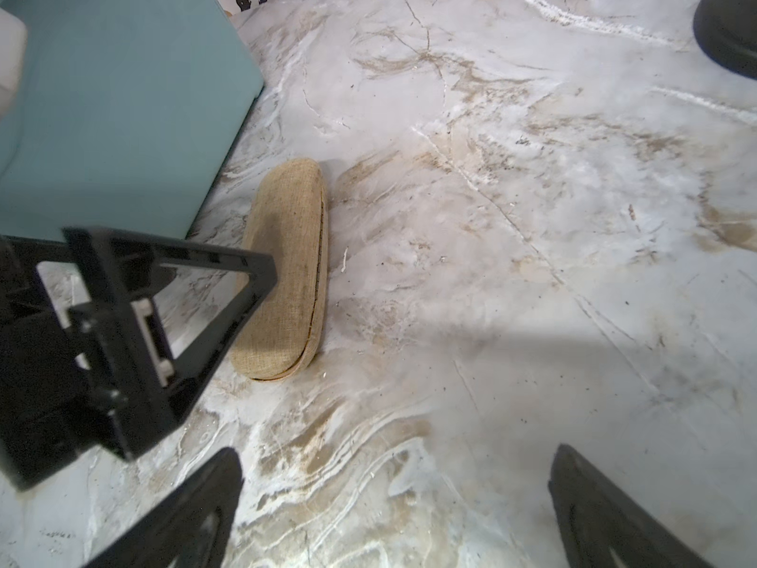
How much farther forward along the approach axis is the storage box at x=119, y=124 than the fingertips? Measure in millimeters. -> 210
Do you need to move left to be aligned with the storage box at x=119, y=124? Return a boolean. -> True
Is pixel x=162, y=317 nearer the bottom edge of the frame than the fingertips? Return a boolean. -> False
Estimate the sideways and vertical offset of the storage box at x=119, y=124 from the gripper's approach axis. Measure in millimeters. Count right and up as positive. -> [-218, 80]
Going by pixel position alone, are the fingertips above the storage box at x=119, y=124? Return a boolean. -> False
